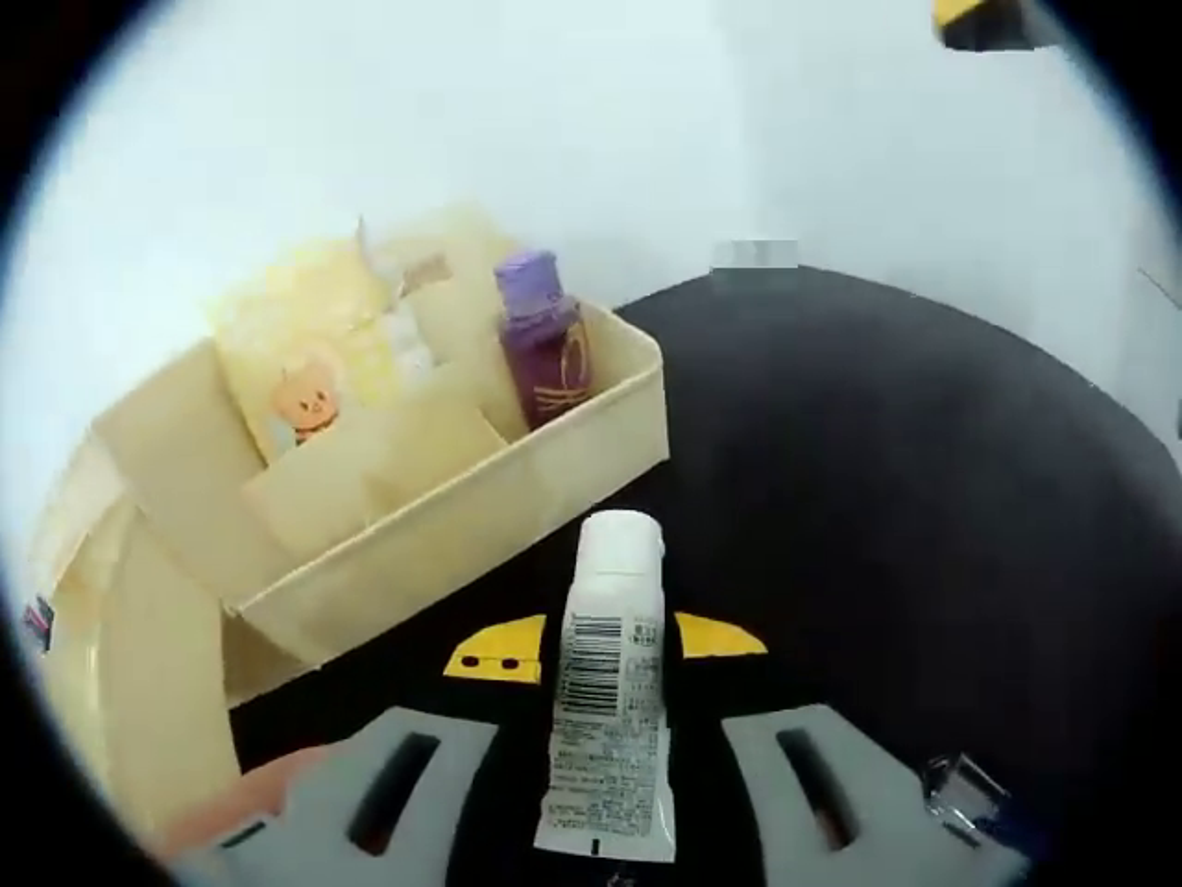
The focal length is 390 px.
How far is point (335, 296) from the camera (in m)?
0.168
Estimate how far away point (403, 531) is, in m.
0.132
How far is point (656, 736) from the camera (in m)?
0.083
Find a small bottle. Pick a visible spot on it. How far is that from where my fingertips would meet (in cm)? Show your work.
Where the fingertips would meet: at (592, 594), depth ≈ 12.4 cm
Small bottle: at (543, 333), depth ≈ 15.9 cm
Ahead = object depth - fingertip depth = 15.9 - 12.4 = 3.5 cm
Right of the fingertips ≈ -2.1 cm
Down from the fingertips ≈ -9.6 cm
Total distance = √(ahead² + right² + down²) = √(3.5² + (-2.1)² + (-9.6)²) = 10.4 cm
